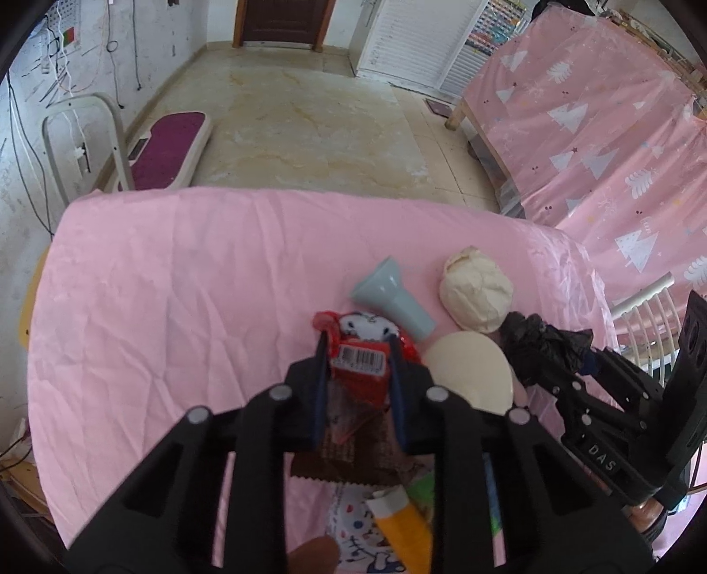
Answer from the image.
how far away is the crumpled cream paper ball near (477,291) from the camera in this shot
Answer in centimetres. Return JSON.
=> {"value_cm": 15.2}
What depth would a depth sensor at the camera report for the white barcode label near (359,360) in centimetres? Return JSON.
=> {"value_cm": 10.3}
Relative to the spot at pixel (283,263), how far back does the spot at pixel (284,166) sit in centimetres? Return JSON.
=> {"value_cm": 102.6}
